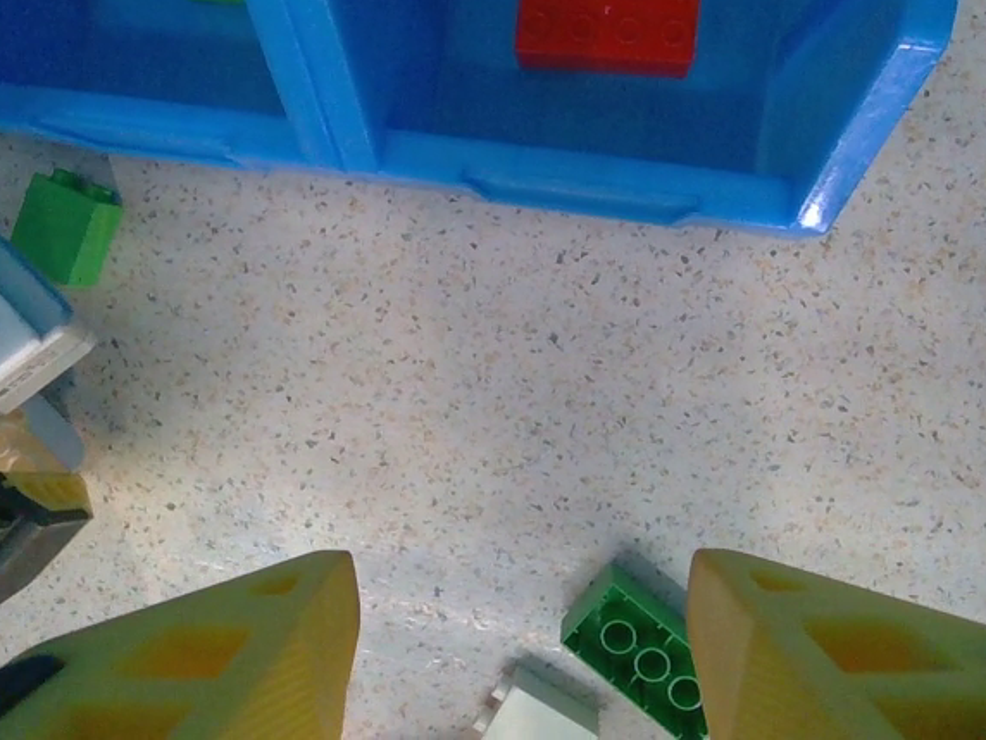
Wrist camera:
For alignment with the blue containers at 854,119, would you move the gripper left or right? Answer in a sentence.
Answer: From the hand's current position, the blue containers at 854,119 are to the right.
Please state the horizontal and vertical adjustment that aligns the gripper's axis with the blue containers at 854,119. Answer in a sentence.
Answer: The alignment correction needed for the blue containers at 854,119 in the gripper's own frame is 8.2 cm to the right and 4.6 cm up.
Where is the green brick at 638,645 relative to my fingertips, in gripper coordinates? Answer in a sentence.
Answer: The TCP reaches the green brick at 638,645 after a tool-frame translation of 4.6 cm to the right, 14.4 cm down and 10.6 cm forward.
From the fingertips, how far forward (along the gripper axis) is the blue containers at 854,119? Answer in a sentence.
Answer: Projected onto the approach axis, the distance from the fingertips to the blue containers at 854,119 comes to 10.2 cm.
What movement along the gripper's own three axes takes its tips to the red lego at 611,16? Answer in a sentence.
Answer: Relative to the gripper's fingertips, the red lego at 611,16 is positioned 3.3 cm to the right, 6.8 cm up and 19.4 cm forward.
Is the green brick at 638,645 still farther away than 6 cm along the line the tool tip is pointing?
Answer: Yes
